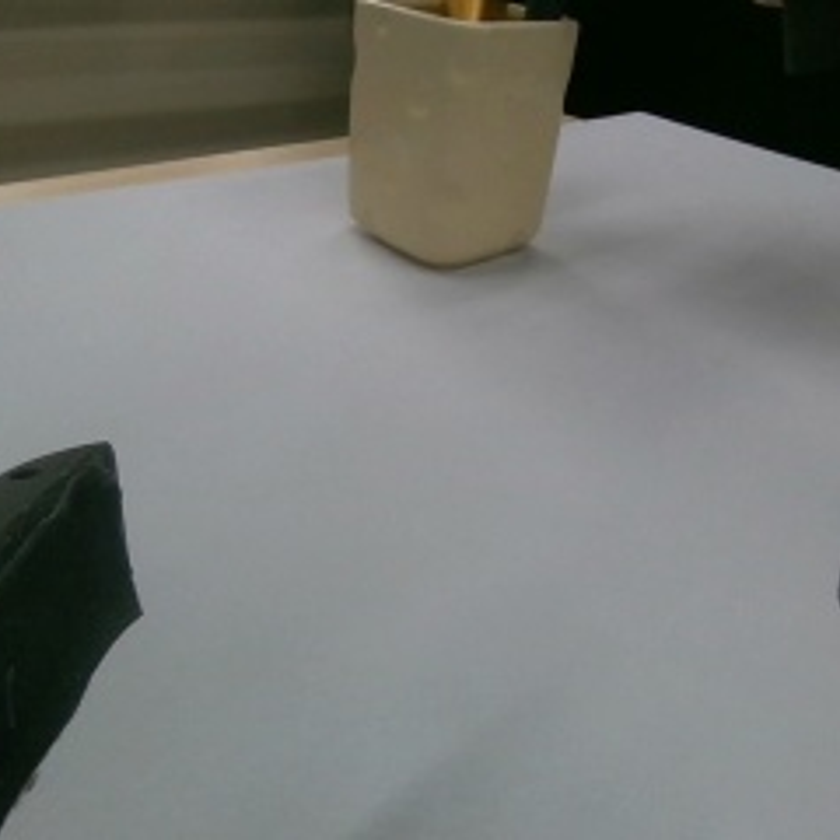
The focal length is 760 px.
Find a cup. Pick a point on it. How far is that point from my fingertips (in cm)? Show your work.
Where the fingertips would meet: pixel (475, 471), depth ≈ 11.4 cm
Cup: pixel (460, 131), depth ≈ 32.3 cm
Forward = object depth - fingertip depth = 32.3 - 11.4 = 20.9 cm
Right of the fingertips ≈ 1.1 cm
Down from the fingertips ≈ -13.1 cm
Total distance = sqrt(forward^2 + right^2 + down^2) = sqrt(20.9^2 + 1.1^2 + (-13.1)^2) = 24.7 cm
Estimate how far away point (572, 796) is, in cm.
15.7
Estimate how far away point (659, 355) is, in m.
0.317
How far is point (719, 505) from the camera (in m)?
0.240
